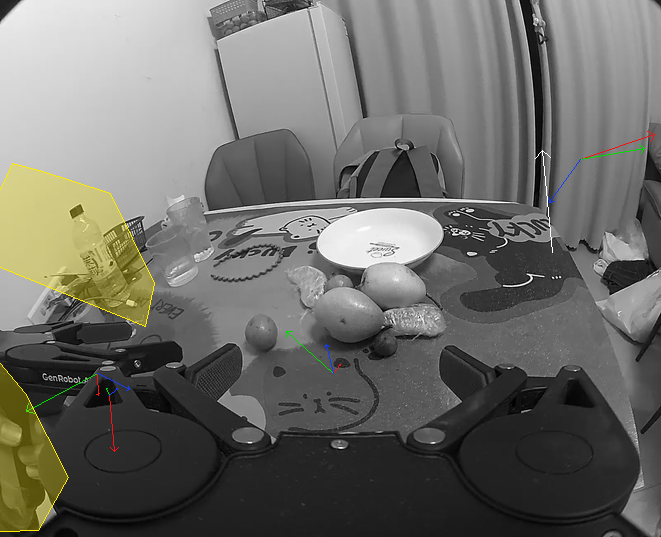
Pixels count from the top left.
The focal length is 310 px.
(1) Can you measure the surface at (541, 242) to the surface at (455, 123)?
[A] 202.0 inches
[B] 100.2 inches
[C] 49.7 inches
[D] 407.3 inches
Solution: C
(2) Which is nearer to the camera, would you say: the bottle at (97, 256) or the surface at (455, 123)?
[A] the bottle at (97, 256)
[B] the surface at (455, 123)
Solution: A
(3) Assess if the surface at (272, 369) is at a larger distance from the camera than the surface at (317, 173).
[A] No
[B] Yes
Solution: A
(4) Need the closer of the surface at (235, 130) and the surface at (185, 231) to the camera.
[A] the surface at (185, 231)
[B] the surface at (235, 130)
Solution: A
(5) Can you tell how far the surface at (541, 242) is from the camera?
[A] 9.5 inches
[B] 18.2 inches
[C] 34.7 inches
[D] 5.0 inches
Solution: B
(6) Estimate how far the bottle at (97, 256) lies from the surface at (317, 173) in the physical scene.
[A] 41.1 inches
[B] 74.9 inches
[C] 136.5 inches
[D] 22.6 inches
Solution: A
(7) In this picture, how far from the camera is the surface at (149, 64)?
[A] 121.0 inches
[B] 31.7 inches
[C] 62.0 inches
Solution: B
